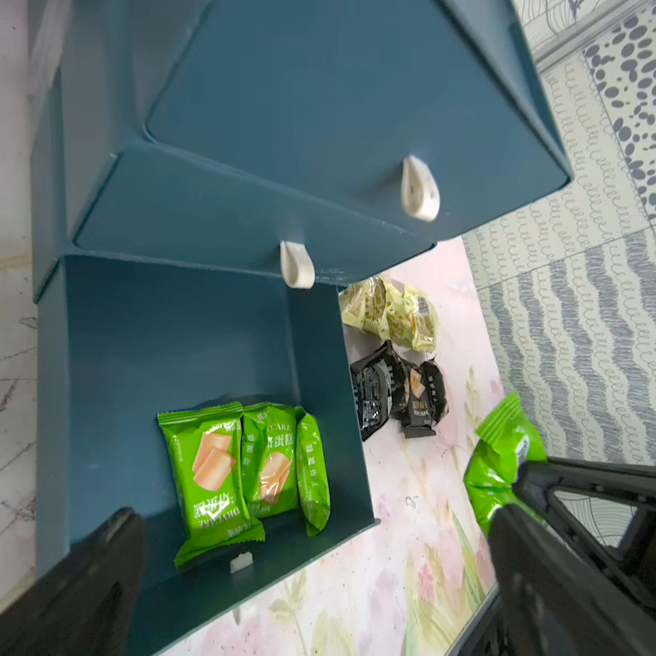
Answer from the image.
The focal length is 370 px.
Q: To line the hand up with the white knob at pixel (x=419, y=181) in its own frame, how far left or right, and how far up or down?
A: Right 3.7 centimeters, up 6.9 centimeters.
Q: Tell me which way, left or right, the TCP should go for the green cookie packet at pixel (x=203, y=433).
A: Left.
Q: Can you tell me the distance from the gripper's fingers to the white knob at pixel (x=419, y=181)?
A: ~11.3 centimeters.
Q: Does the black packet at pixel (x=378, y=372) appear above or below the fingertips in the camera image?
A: Above.
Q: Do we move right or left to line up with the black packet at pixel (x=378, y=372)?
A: Right.
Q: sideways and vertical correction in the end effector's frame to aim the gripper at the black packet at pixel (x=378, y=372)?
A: Right 5.6 centimeters, down 11.0 centimeters.
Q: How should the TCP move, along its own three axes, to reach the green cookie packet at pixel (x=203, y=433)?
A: Left 7.3 centimeters, down 7.8 centimeters, forward 11.6 centimeters.
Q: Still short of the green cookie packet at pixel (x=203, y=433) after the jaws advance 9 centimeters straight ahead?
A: Yes.
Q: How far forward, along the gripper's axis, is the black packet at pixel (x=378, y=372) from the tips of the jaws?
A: ~22.6 centimeters.
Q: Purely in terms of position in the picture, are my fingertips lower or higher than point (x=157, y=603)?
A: Higher.
